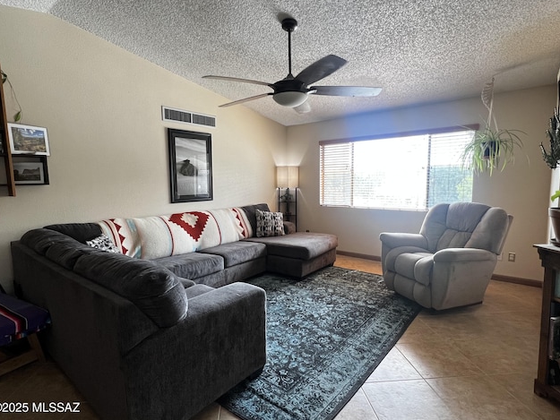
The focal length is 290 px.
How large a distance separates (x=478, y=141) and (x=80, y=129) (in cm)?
434

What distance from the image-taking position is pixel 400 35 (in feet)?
8.13

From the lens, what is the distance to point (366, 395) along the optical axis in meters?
1.67

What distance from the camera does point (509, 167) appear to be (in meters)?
3.46

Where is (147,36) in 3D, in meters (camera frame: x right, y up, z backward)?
(-1.33, 1.74, -2.87)

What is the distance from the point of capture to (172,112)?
3648mm

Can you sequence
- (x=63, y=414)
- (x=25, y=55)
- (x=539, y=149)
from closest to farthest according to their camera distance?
(x=63, y=414) < (x=25, y=55) < (x=539, y=149)

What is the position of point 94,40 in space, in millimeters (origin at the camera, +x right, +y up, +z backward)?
(-1901, 1734, -2937)

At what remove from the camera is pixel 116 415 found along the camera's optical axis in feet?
4.24

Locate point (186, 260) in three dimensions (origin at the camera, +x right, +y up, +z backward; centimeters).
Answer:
(-98, -53, -299)

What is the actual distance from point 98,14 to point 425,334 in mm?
4002

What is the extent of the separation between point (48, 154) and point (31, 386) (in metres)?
1.92

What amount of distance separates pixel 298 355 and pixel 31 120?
3057mm

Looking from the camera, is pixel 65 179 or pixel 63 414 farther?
pixel 65 179

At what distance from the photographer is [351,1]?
2142 mm

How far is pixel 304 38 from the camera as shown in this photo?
2611 millimetres

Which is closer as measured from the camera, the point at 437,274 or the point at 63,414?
the point at 63,414

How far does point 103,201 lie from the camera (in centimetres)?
309

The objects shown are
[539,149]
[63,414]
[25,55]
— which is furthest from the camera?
[539,149]

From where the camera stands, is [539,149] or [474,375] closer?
[474,375]

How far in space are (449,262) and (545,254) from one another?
973 mm

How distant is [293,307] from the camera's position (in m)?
2.82

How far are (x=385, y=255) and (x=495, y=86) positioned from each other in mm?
2317
